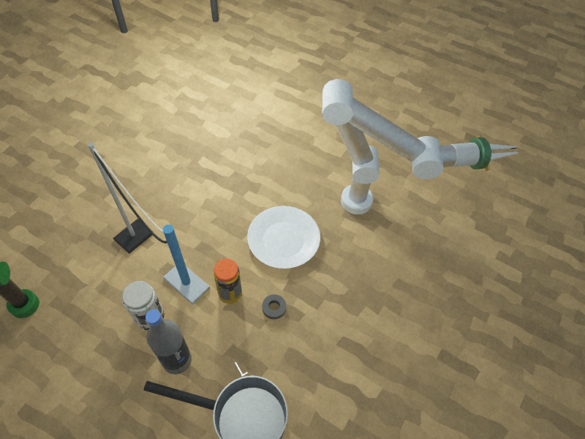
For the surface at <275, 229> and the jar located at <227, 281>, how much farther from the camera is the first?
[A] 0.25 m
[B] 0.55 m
[A] 0.25 m
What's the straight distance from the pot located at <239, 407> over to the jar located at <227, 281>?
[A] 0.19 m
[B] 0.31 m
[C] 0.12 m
[B] 0.31 m
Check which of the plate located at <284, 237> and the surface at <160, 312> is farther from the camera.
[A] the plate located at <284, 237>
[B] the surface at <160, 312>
[A] the plate located at <284, 237>
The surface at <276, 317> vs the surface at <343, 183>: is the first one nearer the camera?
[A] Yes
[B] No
[A] Yes
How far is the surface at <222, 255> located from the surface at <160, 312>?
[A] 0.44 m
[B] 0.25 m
[B] 0.25 m
